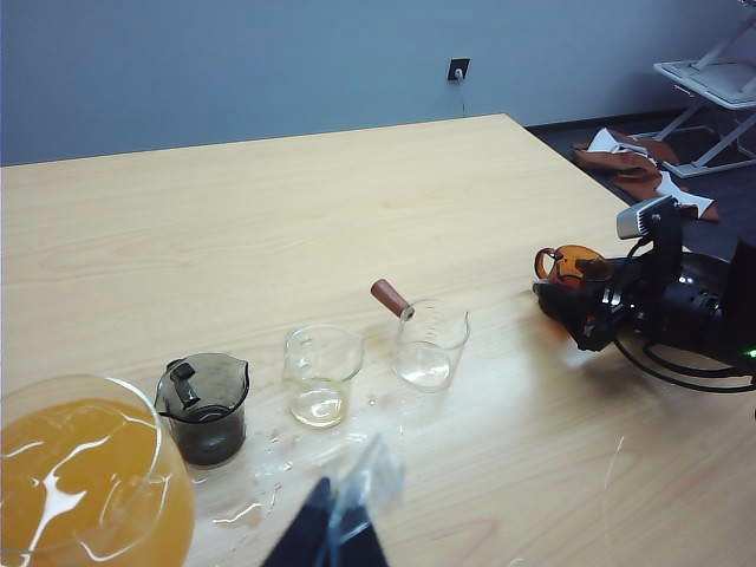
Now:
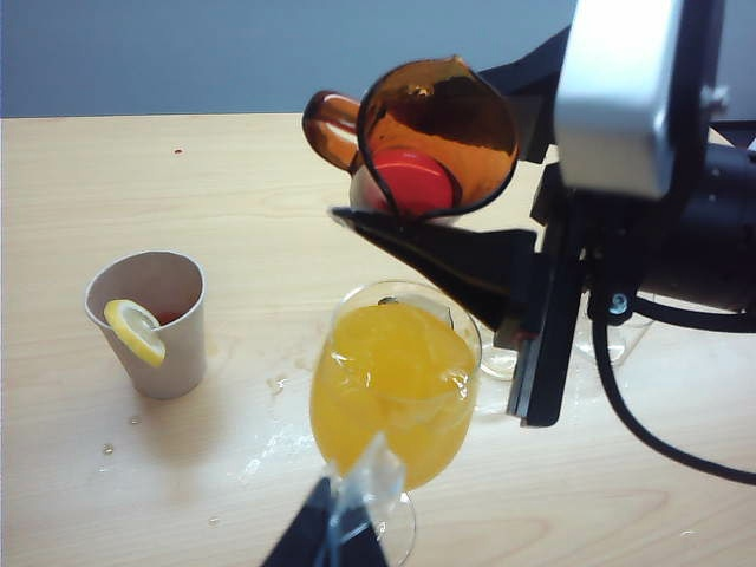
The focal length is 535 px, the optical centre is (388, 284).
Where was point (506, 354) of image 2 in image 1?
[326, 399]
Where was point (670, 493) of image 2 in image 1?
[497, 519]
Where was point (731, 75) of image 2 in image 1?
[568, 78]
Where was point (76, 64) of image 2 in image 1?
out of view
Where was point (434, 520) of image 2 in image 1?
out of view
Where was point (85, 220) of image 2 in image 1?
out of view
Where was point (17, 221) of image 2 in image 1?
out of view
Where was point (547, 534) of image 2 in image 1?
out of view
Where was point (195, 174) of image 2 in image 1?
out of view
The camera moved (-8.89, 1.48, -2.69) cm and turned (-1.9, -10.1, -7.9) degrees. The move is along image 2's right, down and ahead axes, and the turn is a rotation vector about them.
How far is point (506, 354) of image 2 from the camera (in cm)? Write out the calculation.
In image 1: (326, 399)
Lens distortion: small
Corrected for the turn = (326, 399) rotated by (1.9, 10.1, 7.9) degrees = (407, 377)
Disparity in x = 407 − 506 = -99 px
Pixels from centre = 407 − 388 = 19 px
Depth = (focal length × move right − pixels from centre × move ahead) / disparity = (535 × (-8.89) − 19 × (-2.69)) / (-99) = (-4756.15 − (-51.11)) / (-99) = -4705.04 / (-99) = 47.5 cm
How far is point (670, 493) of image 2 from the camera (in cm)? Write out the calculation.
In image 1: (497, 519)
Lens distortion: small
Corrected for the turn = (497, 519) rotated by (1.9, 10.1, 7.9) degrees = (563, 528)
Disparity in x = 563 − 670 = -107 px
Pixels from centre = 563 − 388 = 175 px
Depth = (focal length × move right − pixels from centre × move ahead) / disparity = (535 × (-8.89) − 175 × (-2.69)) / (-107) = (-4756.15 − (-470.75)) / (-107) = -4285.4 / (-107) = 40.1 cm
